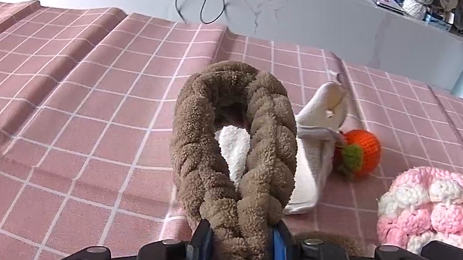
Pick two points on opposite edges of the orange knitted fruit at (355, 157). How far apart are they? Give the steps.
True size ≈ 4.4 cm
Opposite edges: (345, 175), (370, 132)
Apparent size = √((370 − 345)² + (175 − 132)²) = 50 px
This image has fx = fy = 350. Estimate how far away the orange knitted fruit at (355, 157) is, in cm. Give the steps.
Depth = focal length × true size / apparent size = 350 × 4.4 / 50 = 30.8 cm
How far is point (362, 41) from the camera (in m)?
1.42
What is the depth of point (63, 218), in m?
0.21
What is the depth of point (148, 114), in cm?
31.5
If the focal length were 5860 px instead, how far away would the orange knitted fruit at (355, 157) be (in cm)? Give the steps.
Depth = focal length × true size / apparent size = 5860 × 4.4 / 50 = 515.7 cm
